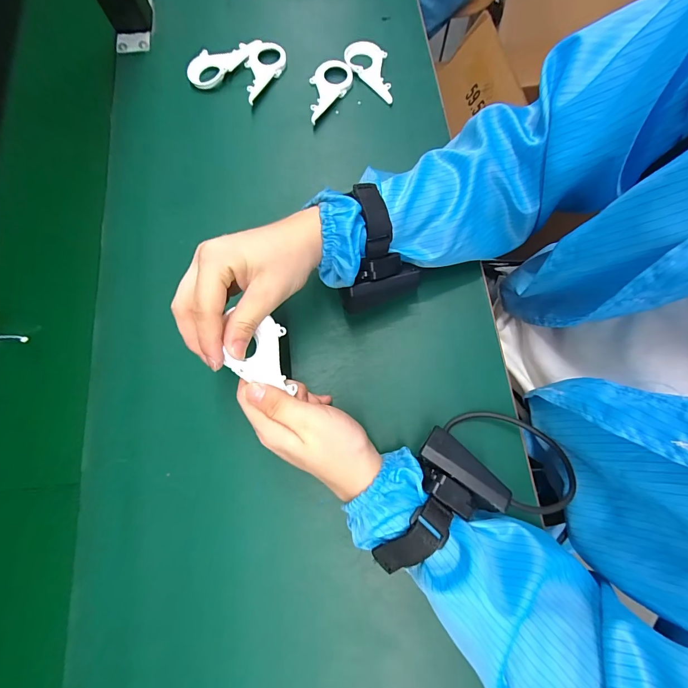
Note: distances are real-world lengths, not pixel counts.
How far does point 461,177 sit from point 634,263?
0.15 meters

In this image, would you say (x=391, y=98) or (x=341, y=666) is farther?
(x=391, y=98)

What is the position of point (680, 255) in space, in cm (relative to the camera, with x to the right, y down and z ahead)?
(18.4, -4.9, 18.4)

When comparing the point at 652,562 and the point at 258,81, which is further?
the point at 258,81

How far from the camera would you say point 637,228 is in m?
0.20

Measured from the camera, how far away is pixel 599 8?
2.947 feet

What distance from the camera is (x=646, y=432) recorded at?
19.1 centimetres

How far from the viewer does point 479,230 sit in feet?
1.01

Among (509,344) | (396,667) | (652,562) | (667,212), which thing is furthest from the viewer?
(509,344)

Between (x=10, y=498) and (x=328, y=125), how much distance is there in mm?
513

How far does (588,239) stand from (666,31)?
121 mm

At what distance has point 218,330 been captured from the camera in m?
0.24

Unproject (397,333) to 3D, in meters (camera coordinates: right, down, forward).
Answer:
(0.053, -0.011, 0.344)

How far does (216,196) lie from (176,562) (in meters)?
0.35

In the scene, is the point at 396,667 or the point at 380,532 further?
the point at 396,667

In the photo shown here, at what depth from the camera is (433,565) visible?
246mm

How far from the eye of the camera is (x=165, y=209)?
0.39m

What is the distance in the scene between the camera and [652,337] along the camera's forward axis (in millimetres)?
230

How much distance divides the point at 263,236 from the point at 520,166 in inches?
8.89

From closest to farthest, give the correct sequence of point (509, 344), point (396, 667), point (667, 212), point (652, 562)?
point (667, 212) → point (652, 562) → point (396, 667) → point (509, 344)

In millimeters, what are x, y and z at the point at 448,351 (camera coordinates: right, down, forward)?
(101, 6, 341)

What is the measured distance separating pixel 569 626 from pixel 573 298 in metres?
0.23

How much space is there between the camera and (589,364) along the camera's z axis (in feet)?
0.92
